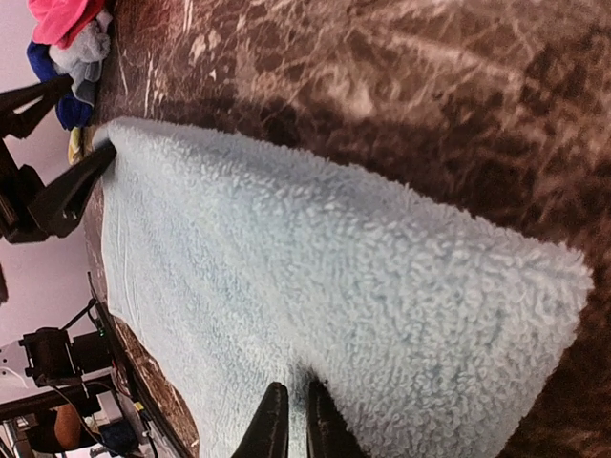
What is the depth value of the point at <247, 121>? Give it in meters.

about 0.107 m

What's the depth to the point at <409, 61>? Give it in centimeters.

about 6.2 cm

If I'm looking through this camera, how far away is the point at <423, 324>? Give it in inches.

about 2.6 in

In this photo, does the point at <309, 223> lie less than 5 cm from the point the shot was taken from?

nope

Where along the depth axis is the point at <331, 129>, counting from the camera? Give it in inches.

about 3.2 in

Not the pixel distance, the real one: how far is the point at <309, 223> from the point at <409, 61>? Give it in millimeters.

about 47 mm

